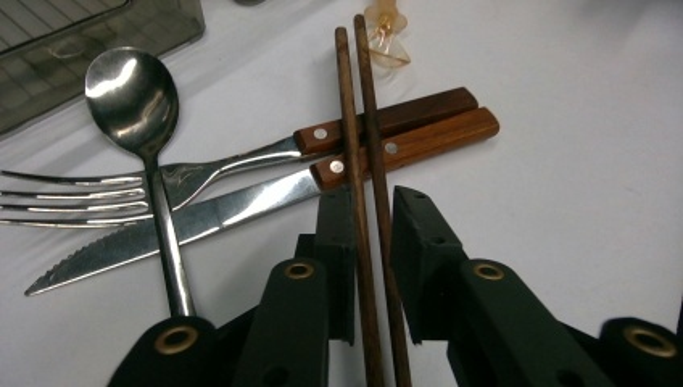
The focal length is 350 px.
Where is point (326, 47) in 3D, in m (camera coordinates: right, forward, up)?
(-0.009, 0.204, 0.085)

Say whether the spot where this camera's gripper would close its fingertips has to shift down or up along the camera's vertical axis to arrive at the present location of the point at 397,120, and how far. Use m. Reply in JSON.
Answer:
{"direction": "up", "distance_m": 0.043}

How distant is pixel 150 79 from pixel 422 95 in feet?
0.447

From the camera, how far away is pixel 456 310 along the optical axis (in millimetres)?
70

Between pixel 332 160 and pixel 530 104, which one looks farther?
pixel 530 104

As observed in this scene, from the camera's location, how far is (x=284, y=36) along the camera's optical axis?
0.204 metres

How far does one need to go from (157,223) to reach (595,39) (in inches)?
11.95

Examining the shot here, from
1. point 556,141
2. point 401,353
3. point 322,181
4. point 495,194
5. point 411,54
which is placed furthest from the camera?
point 411,54

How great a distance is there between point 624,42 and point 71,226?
351 millimetres

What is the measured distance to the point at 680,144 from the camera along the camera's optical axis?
0.203m

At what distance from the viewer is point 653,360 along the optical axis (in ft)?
0.164

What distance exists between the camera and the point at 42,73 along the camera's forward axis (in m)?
0.142

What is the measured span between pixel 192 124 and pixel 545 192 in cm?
17.3

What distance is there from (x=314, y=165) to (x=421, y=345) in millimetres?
80

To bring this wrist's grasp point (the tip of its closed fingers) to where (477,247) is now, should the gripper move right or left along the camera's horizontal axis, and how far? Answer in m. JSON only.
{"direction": "right", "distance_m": 0.049}

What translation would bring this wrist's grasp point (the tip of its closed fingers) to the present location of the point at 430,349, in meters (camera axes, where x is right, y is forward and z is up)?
(0.021, 0.005, -0.046)

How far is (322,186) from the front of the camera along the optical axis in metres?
0.148

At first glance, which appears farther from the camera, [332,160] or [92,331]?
[332,160]

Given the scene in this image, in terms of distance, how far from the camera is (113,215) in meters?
0.134

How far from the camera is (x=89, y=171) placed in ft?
0.472

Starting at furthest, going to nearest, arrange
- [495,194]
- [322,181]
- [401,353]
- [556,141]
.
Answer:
[556,141], [495,194], [322,181], [401,353]

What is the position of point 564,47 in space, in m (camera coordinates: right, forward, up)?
(0.153, 0.238, 0.100)

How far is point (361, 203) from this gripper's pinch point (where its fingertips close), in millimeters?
23

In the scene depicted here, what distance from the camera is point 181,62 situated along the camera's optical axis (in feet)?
0.600

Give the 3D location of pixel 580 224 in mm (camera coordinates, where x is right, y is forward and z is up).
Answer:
(113, 165, -15)

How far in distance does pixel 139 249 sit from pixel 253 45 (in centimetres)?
12.7
